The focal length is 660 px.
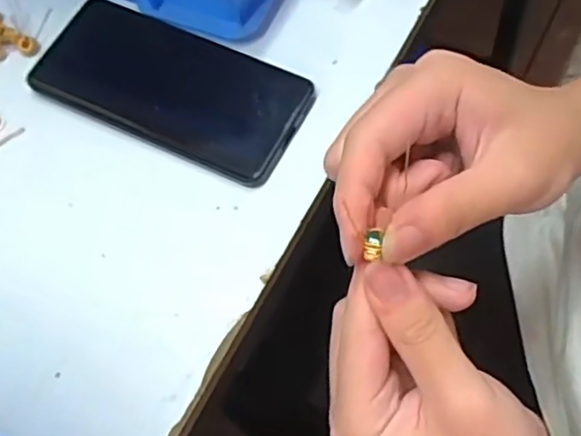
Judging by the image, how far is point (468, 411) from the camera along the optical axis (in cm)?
22.9

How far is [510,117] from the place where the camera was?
24.7cm

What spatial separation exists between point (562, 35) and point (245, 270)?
120.5cm

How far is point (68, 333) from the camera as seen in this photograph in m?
0.352

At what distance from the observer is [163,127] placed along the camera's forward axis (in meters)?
0.393

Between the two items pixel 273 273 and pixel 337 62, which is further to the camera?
pixel 337 62

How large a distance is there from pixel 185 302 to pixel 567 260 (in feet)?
0.823

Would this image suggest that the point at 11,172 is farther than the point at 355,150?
Yes

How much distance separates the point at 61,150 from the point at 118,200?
0.164 ft

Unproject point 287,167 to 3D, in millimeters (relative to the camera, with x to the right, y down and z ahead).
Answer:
(0, -28, 372)

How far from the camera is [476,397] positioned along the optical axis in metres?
0.229

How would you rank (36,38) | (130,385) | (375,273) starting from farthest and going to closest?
(36,38) → (130,385) → (375,273)

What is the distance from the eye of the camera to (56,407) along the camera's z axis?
33.5 cm

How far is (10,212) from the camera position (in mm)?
388

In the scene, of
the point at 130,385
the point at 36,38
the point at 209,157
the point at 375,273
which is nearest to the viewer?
the point at 375,273

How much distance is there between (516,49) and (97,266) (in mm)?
1197

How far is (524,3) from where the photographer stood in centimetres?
133.3

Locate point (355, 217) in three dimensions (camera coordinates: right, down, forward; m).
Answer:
(0.023, 0.000, 0.230)

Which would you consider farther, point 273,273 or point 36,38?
point 36,38

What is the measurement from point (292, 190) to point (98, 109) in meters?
0.127

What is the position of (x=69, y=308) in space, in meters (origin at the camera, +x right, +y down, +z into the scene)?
(-0.115, 0.048, 0.357)

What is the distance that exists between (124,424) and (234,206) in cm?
12.6

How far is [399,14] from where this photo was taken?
1.371ft
